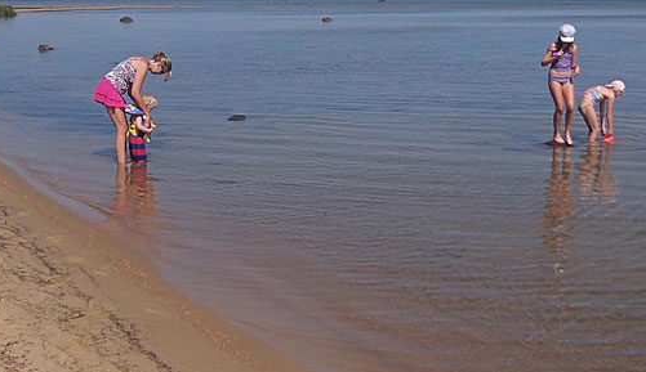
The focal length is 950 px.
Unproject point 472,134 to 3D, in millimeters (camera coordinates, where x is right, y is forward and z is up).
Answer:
(2429, 15378, 839)

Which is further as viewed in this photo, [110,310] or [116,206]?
[116,206]

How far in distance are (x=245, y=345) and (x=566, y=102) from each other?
925cm

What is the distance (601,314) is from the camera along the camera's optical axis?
6888 mm

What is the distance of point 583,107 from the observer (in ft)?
46.7

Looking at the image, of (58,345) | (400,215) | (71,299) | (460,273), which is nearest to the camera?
(58,345)

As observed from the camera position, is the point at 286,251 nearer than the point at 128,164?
Yes

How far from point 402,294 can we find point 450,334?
2.90ft

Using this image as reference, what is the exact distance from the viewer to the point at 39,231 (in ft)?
28.3

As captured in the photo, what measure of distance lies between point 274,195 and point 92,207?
204cm

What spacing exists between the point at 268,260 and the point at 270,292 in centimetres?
88

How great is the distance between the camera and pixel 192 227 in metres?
9.51

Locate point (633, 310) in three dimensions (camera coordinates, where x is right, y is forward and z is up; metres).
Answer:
(2.27, 6.96, -0.91)

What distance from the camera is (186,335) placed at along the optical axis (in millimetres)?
6266

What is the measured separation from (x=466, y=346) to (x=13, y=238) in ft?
13.3

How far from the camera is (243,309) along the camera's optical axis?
7.09 meters

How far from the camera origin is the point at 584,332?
6552 millimetres

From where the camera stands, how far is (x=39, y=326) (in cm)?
584

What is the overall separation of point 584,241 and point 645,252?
1.93 feet

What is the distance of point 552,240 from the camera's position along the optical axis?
8.88 meters

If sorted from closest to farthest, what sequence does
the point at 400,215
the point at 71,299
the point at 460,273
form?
1. the point at 71,299
2. the point at 460,273
3. the point at 400,215

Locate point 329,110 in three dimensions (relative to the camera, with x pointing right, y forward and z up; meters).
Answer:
(0.13, 18.56, 1.50)

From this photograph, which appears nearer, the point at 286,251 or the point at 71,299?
the point at 71,299
